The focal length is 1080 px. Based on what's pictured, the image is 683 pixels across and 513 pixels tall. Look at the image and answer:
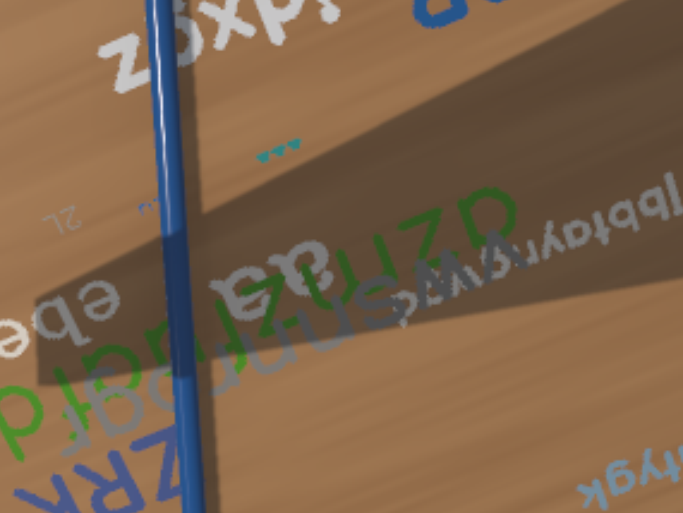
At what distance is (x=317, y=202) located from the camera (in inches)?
6.29

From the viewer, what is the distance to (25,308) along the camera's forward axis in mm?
157

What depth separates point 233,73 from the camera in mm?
151

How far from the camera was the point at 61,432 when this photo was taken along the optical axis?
0.17 m
